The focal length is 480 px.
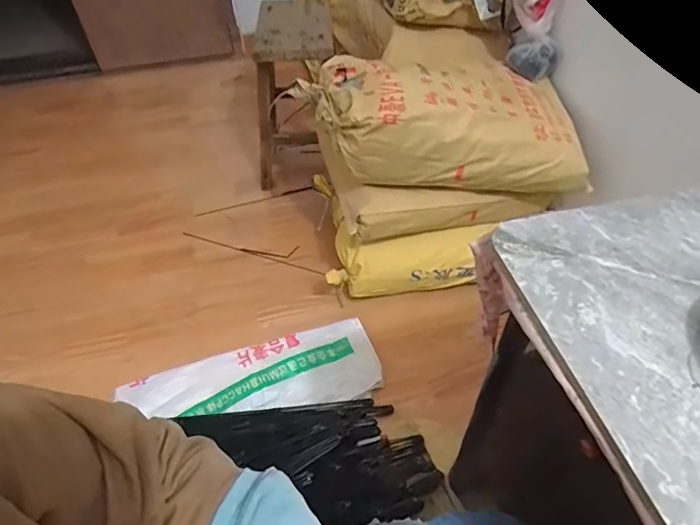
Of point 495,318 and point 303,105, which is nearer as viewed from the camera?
point 495,318

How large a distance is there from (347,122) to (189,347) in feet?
2.525

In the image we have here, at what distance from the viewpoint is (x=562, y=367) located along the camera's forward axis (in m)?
0.381

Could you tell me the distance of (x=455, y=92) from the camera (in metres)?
1.152

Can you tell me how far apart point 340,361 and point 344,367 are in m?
0.022

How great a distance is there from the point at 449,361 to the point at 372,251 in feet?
1.168

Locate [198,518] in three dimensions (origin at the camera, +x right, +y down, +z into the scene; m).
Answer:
(-0.080, 0.134, 0.254)

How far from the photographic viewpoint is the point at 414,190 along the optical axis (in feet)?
4.008

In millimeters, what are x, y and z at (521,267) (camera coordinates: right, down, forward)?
(158, 4, 446)

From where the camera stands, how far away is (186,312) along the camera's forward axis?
1.452 m

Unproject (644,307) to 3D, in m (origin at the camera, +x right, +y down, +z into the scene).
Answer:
(0.252, 0.039, 0.415)

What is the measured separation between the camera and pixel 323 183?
1.546 metres

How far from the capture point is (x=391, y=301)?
1382 mm

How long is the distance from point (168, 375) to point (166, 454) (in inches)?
40.68

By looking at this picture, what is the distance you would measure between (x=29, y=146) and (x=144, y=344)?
1478 mm

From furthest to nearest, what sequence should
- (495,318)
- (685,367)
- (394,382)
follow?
(394,382) > (495,318) > (685,367)

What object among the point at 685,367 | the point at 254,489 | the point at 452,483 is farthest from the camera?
the point at 452,483

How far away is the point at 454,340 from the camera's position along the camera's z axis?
1294 mm

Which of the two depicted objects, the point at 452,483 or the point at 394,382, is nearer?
the point at 452,483

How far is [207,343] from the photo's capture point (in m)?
1.378

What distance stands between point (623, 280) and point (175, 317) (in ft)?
4.172

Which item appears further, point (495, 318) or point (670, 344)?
point (495, 318)

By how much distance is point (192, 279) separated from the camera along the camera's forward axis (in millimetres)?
1528
